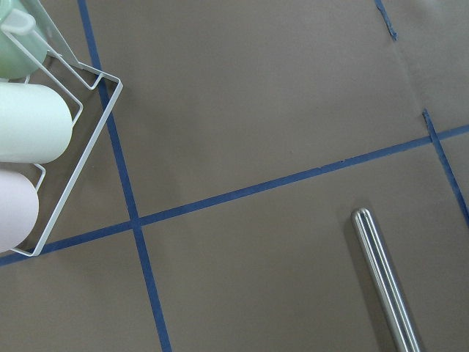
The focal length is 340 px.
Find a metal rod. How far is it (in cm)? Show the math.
Pixel: (383, 275)
Opposite edges: (375, 285), (394, 278)
Size in the image = √((394 - 375)² + (285 - 278)²) = 20 px
Real size ≈ 2.4 cm
Depth = focal length · real size / size in the image = 340 · 2.4 / 20 = 40.8 cm
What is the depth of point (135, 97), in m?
0.42
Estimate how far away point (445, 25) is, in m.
0.49
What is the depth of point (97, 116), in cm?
41.5
